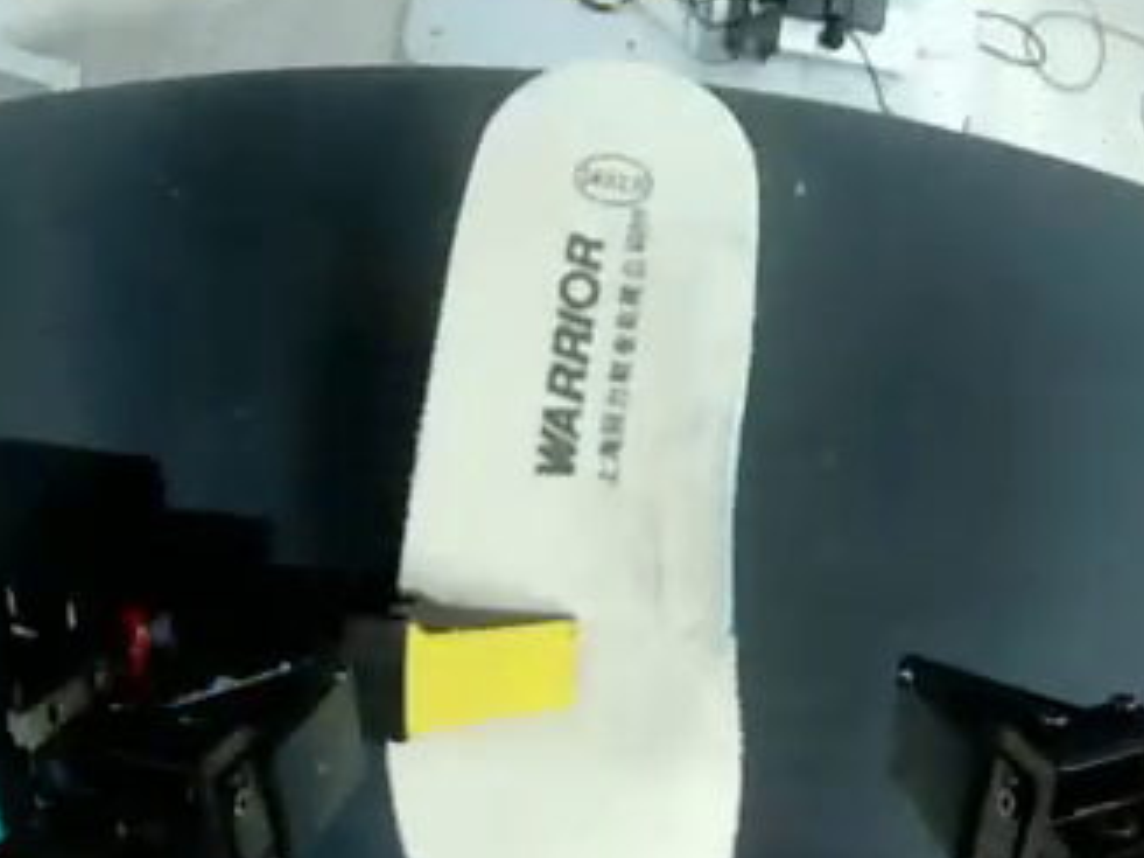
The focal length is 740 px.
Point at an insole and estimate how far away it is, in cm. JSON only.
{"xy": [572, 835], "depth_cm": 15.9}
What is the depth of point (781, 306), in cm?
29.5
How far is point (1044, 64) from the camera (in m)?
0.922
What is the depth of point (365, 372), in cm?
31.6
